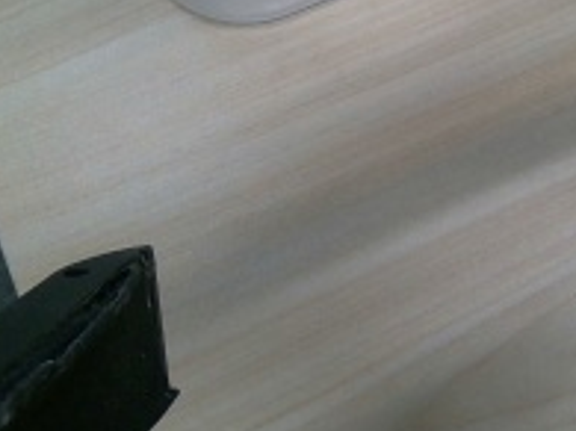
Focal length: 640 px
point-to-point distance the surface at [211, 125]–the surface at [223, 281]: 39 millimeters.
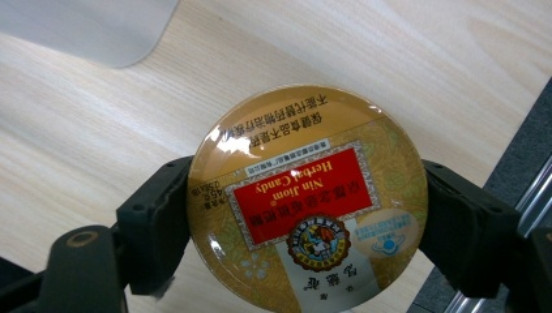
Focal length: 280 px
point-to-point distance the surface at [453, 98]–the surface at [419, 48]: 35 millimeters.
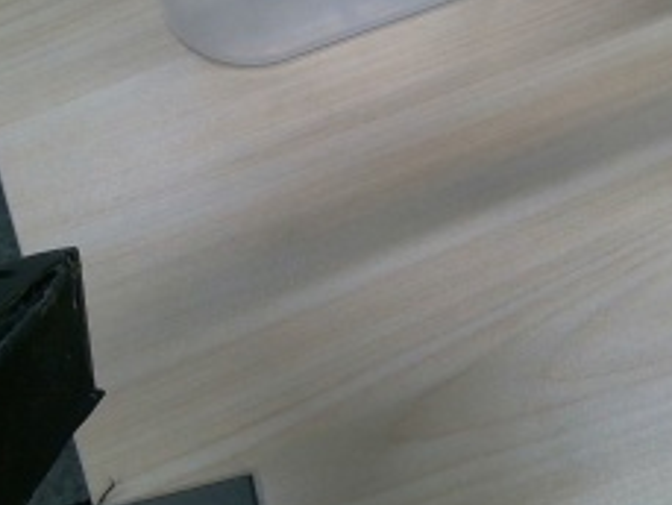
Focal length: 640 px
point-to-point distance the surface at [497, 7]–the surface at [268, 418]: 131 millimeters.
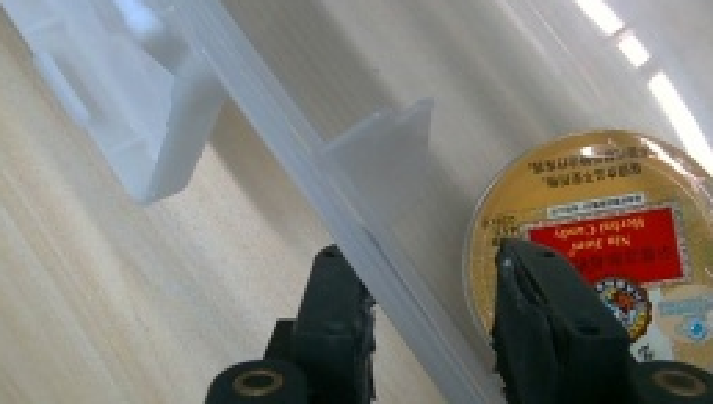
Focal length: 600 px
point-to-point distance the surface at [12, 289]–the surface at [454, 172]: 140 millimeters.
